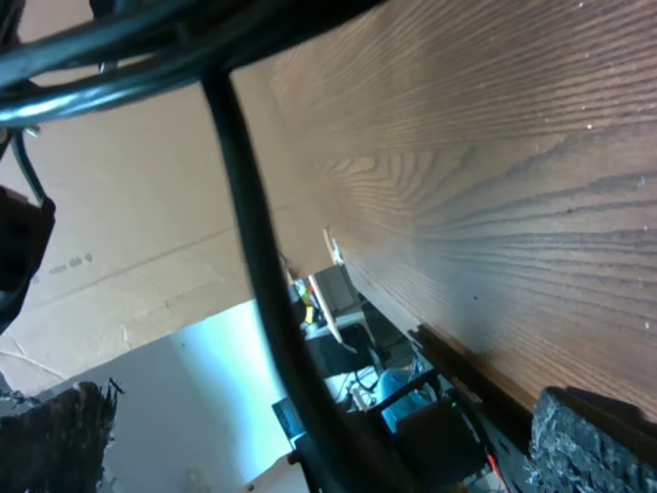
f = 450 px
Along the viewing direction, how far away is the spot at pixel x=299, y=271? Approx. 91.7 centimeters
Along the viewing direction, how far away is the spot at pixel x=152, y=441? Approx. 386.8 centimeters
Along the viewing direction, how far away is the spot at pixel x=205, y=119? Approx. 84.6 centimeters
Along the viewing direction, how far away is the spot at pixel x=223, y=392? Approx. 394.3 centimeters
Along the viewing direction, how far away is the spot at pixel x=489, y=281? Approx. 30.0 centimeters
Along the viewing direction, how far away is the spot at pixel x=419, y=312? Approx. 51.3 centimeters
